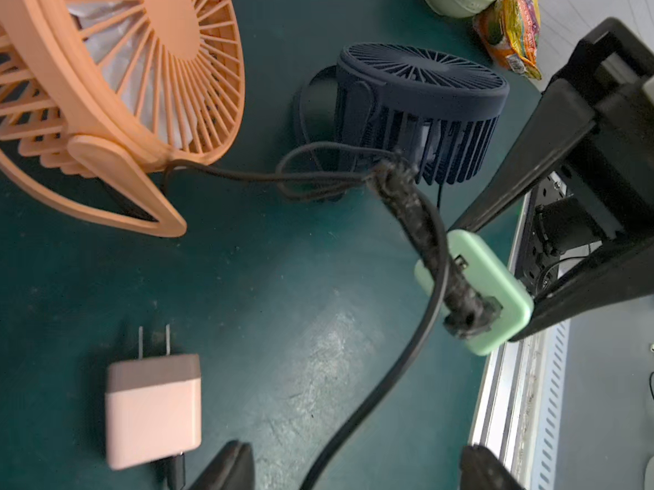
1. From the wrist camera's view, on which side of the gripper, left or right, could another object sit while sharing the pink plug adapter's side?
Left.
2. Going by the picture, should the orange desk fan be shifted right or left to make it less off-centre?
Right.
